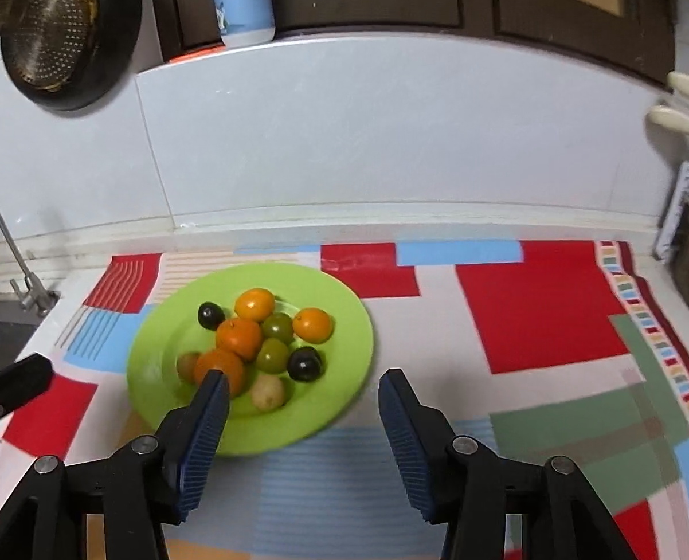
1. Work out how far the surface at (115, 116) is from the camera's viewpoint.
313 mm.
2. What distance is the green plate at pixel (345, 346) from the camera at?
287 mm.
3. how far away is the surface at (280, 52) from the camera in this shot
289 mm.
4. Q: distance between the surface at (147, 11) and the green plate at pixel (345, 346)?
430 mm.
